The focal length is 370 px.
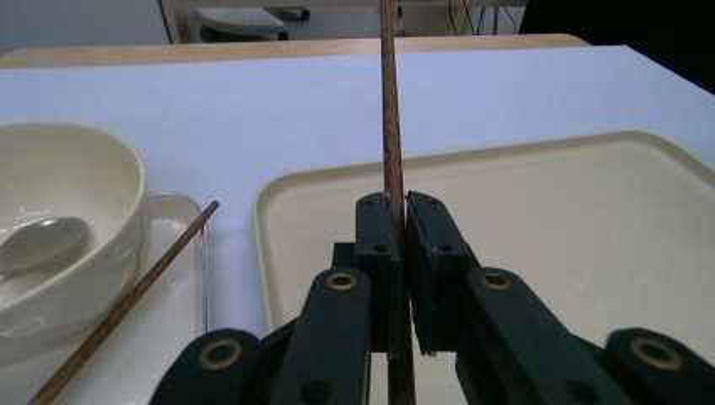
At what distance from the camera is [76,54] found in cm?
41.1

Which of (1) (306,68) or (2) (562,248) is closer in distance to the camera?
(2) (562,248)

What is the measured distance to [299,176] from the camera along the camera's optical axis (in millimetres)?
261

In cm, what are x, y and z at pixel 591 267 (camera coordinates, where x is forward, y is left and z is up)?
(24.0, -15.4, -4.3)

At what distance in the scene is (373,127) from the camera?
1.085ft

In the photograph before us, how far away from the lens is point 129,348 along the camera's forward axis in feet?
0.58

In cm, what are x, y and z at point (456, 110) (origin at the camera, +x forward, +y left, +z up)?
(36.4, -9.7, 9.2)

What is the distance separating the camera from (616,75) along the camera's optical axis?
46.4 cm

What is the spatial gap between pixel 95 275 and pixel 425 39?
0.52 m

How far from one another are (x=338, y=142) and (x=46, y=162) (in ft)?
0.63

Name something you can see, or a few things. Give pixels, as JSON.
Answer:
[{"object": "stick", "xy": [390, 102]}]

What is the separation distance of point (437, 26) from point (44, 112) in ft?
5.58

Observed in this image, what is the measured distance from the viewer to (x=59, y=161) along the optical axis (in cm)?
19.5

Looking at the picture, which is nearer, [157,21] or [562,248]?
[562,248]

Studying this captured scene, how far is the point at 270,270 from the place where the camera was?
21.1 centimetres

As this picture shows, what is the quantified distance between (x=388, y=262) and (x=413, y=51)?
487 mm

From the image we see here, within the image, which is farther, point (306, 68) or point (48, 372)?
point (306, 68)

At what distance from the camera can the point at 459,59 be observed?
44.7cm
